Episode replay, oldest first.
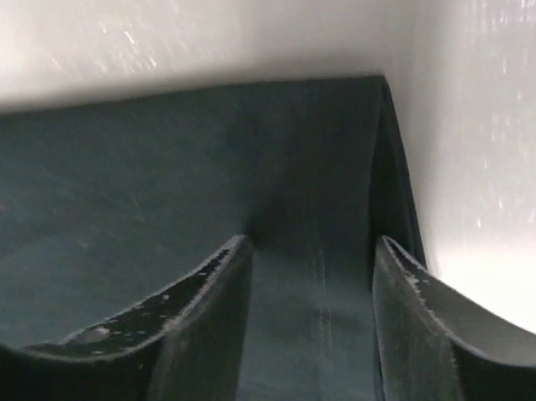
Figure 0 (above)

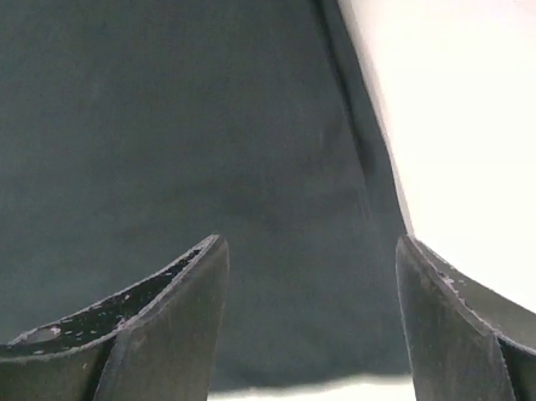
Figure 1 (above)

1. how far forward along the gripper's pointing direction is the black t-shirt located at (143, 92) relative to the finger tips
9.4 centimetres
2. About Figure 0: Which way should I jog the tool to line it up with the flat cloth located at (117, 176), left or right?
Left
